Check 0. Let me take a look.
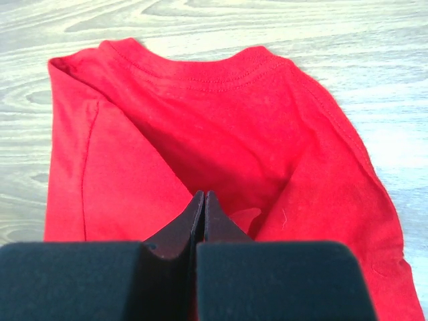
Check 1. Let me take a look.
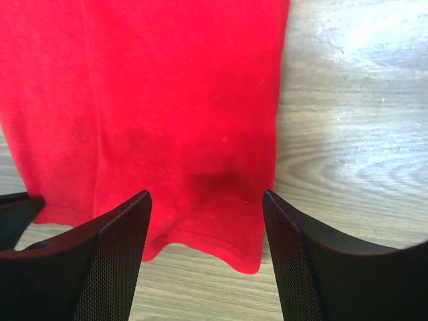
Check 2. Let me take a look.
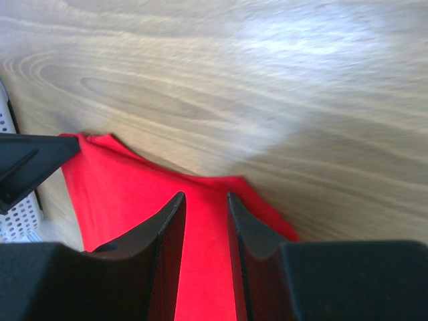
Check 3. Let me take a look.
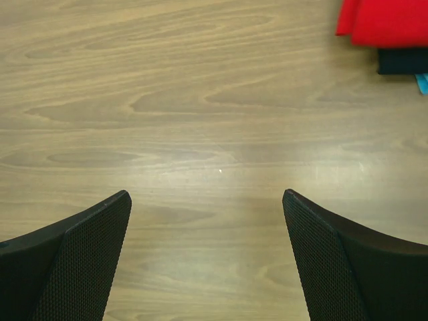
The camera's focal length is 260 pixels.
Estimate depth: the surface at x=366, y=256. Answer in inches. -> 2.7 inches
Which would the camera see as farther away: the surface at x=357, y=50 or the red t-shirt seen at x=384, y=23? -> the surface at x=357, y=50
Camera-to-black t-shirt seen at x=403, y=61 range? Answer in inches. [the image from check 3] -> 9.8 inches
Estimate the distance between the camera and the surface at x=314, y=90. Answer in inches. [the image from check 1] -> 5.7 inches
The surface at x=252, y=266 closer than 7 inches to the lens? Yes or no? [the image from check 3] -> no
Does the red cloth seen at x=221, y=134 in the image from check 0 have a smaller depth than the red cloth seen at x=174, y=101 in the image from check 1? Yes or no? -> no
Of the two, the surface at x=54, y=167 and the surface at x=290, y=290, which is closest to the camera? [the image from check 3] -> the surface at x=290, y=290
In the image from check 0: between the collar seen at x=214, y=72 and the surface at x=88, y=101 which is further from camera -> the surface at x=88, y=101
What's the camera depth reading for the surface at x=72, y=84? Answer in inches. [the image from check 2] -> 9.6 inches
